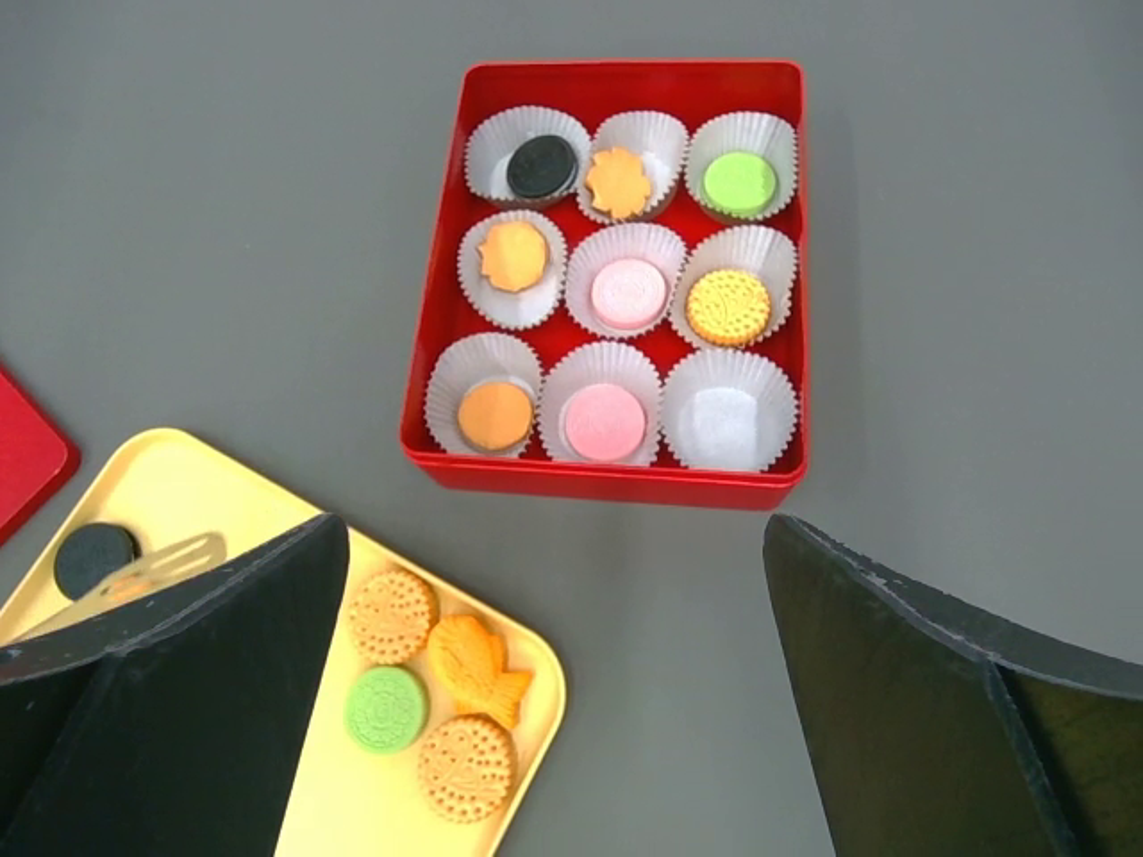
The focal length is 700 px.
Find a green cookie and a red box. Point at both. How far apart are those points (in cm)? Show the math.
Green cookie: pixel (384, 707), depth ≈ 36.0 cm
Red box: pixel (617, 468), depth ≈ 34.1 cm
Offset across the image ≈ 17.2 cm
Depth offset = 36.0 − 34.1 = 1.9 cm
Total distance = √(offset across the image² + depth offset²) = √(17.2² + 1.9²) = 17.3 cm
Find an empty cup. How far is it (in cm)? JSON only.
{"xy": [727, 407], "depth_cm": 39.3}
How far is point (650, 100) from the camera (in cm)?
43.4
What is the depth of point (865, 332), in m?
0.403
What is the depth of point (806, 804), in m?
0.334
